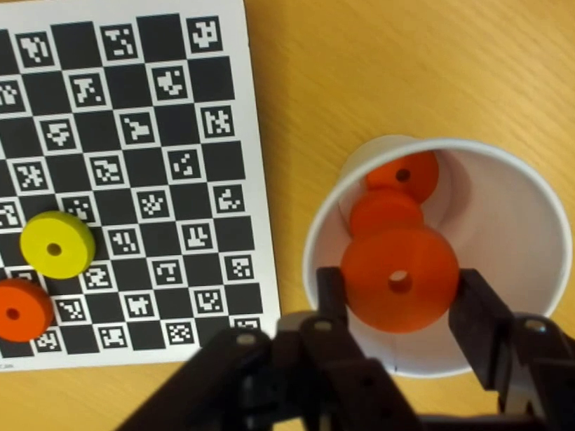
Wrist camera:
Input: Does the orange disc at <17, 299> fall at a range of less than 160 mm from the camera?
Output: No.
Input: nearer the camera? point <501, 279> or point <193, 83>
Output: point <501, 279>
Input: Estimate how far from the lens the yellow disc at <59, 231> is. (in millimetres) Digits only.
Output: 268
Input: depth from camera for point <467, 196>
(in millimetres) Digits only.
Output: 241
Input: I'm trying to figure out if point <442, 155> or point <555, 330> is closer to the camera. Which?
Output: point <555, 330>
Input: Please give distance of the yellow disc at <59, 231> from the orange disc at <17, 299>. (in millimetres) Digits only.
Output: 51
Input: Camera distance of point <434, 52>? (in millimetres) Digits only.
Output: 253
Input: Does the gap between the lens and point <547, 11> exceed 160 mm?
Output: Yes.
